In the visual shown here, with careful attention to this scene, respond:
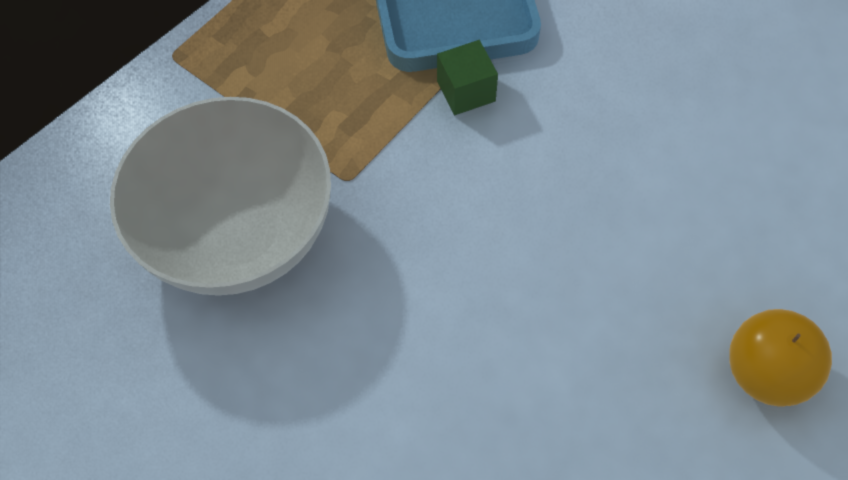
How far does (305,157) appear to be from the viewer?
0.766 m

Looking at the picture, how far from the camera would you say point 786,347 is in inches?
26.22

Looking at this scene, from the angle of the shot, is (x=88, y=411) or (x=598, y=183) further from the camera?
(x=598, y=183)

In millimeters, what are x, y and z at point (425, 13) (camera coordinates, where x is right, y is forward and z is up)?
(1, 876, 200)

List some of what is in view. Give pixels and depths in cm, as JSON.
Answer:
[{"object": "bowl", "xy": [221, 195], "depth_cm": 79.3}]

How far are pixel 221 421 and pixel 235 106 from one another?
23.9 cm

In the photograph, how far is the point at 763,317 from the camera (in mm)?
686

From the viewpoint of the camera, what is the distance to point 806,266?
0.762 metres

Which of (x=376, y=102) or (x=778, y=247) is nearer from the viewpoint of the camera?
(x=778, y=247)

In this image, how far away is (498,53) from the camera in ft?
2.787

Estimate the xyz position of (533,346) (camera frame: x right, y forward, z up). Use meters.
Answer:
(0.081, 0.735, -0.079)

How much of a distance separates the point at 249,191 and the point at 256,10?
0.618ft

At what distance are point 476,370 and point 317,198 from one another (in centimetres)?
17.7

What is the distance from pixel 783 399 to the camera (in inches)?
26.56

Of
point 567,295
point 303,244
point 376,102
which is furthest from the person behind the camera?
point 376,102

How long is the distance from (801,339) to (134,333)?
1.565 ft

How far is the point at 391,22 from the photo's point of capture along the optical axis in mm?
871

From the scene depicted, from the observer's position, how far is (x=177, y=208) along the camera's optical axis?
2.559ft
